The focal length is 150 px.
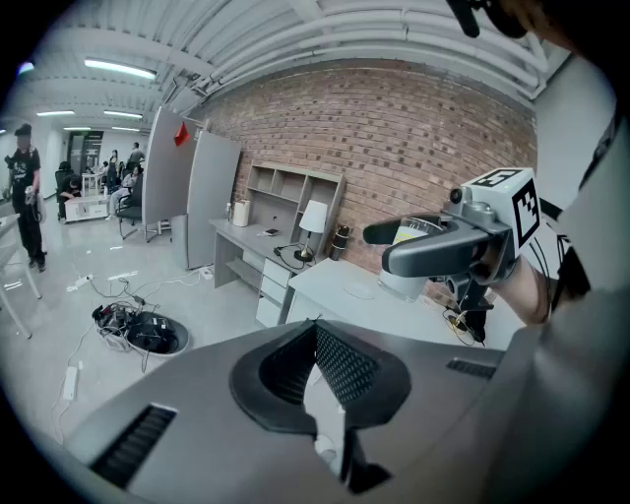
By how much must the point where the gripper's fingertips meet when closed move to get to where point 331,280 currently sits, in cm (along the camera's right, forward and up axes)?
(8.5, 69.1, -11.1)

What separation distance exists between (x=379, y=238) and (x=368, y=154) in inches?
41.49

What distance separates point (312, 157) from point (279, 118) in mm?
668

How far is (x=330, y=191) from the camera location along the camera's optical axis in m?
1.094

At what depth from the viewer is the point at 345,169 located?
1030mm

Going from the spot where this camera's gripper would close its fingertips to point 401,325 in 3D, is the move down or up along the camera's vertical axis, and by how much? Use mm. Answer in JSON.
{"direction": "down", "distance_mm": 295}

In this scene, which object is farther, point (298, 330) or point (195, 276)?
point (195, 276)

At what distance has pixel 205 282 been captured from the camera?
4.614 feet

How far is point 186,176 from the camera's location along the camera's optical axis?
1.043 metres

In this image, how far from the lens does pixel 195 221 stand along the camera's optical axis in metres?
1.321

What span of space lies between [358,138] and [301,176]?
545mm

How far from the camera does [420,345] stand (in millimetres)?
64

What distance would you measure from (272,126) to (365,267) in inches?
64.88

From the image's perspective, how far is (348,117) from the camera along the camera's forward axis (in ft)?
3.025

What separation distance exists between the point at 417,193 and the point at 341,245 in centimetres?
63.5

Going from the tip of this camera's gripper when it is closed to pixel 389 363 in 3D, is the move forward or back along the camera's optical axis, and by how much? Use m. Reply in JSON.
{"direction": "back", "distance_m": 0.057}

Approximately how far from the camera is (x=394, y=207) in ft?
3.032

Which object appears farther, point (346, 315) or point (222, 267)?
point (222, 267)

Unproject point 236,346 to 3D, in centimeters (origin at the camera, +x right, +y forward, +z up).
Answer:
(-4.2, 6.7, -5.3)

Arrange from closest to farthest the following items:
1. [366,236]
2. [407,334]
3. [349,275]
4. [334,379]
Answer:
[334,379]
[366,236]
[407,334]
[349,275]

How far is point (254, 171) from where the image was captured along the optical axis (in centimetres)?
128.0

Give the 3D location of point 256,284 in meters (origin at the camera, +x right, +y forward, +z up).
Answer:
(-0.516, 1.261, -0.312)

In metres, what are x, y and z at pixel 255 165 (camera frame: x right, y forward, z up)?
(-0.544, 1.219, 0.781)

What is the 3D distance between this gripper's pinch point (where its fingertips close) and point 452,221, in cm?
17.6

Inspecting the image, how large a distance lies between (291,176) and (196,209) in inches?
41.23

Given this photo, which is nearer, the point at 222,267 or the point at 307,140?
the point at 307,140

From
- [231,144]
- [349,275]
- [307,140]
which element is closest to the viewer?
[349,275]
